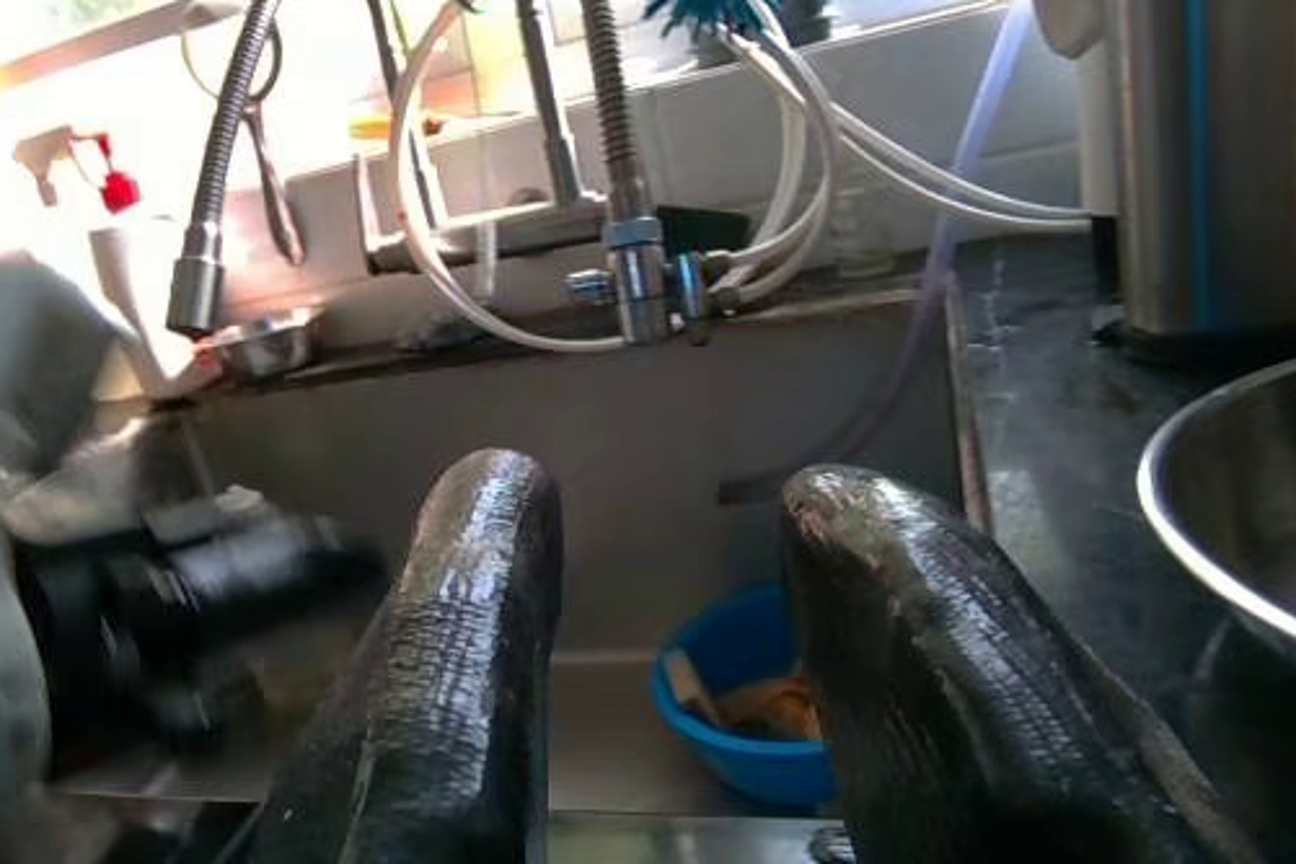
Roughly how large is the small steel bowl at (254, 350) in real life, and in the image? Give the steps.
Actual size ~ 7.3 cm
Opposite edges: (219, 359), (315, 335)
Apparent size = sqrt((315 - 219)**2 + (359 - 335)**2) = 99 px
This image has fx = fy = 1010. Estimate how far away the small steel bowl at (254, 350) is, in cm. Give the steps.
Depth = focal length * actual size / apparent size = 1010 * 7.3 / 99 = 74.5 cm
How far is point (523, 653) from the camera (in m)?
0.07
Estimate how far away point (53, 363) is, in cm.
19.9
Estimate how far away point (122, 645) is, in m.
0.24
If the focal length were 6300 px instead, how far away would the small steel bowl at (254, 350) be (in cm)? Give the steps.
Depth = focal length * actual size / apparent size = 6300 * 7.3 / 99 = 464.5 cm
